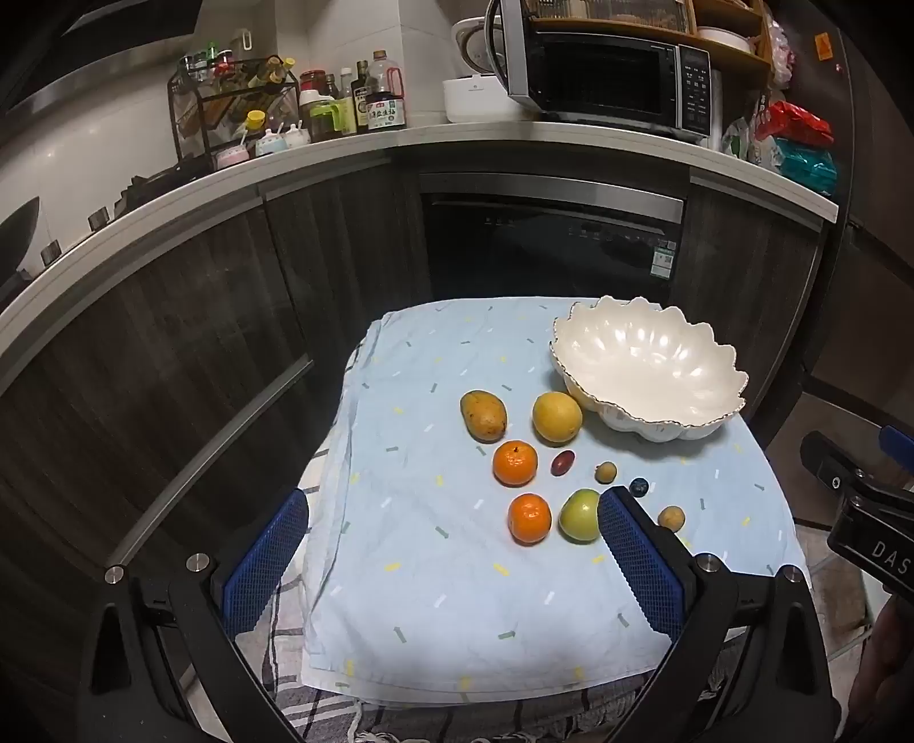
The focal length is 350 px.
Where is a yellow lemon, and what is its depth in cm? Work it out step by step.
Location: (557, 418)
Endpoints: (537, 398), (575, 437)
Span in the image = √((575 - 537)² + (437 - 398)²) = 54 px
True span ≈ 6.1 cm
Depth = focal length · true span / span in the image = 350 · 6.1 / 54 = 39.5 cm
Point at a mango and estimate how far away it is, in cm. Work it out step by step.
Location: (484, 416)
Endpoints: (464, 422), (505, 409)
Span in the image = √((505 - 464)² + (422 - 409)²) = 43 px
True span ≈ 4.9 cm
Depth = focal length · true span / span in the image = 350 · 4.9 / 43 = 39.9 cm
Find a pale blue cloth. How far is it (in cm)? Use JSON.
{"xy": [435, 618], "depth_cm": 25.3}
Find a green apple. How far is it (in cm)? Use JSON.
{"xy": [578, 515], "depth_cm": 28.1}
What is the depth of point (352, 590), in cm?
27.3
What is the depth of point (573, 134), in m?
0.491
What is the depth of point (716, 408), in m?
0.366
